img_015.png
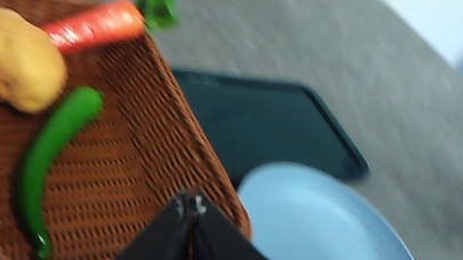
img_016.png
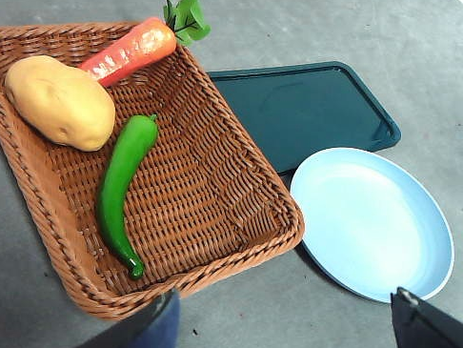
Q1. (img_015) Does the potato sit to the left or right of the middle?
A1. Left.

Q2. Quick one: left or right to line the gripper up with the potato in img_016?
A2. Left.

